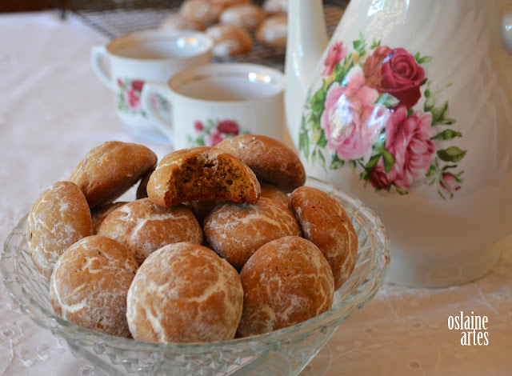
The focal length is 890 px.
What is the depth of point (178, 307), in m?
0.393
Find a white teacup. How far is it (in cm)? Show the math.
Location: (218, 103)
Opposite edges: (145, 110), (282, 97)
Apparent size = sqrt((282 - 145)^2 + (110 - 97)^2) = 138 px
True size: about 9.7 cm
Depth = focal length * true size / apparent size = 890 * 9.7 / 138 = 62.6 cm
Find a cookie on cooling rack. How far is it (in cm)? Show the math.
Location: (230, 40)
Opposite edges: (206, 34), (252, 46)
Apparent size = sqrt((252 - 206)^2 + (46 - 34)^2) = 48 px
True size: about 4.8 cm
Depth = focal length * true size / apparent size = 890 * 4.8 / 48 = 89.0 cm
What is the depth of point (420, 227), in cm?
48.7
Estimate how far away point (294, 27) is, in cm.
54.9
